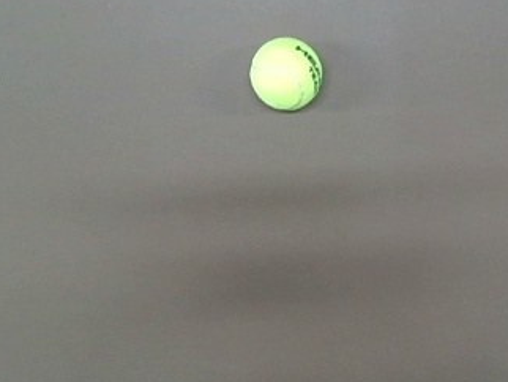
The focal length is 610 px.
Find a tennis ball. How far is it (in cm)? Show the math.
Position in the image: (286, 73)
Opposite edges: (261, 99), (311, 48)
Size in the image = √((311 − 261)² + (99 − 48)²) = 71 px
Actual size ≈ 6.3 cm
Distance = focal length × actual size / size in the image = 610 × 6.3 / 71 = 54.1 cm
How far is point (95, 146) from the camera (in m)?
0.604
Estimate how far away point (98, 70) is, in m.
0.588
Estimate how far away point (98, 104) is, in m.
0.595
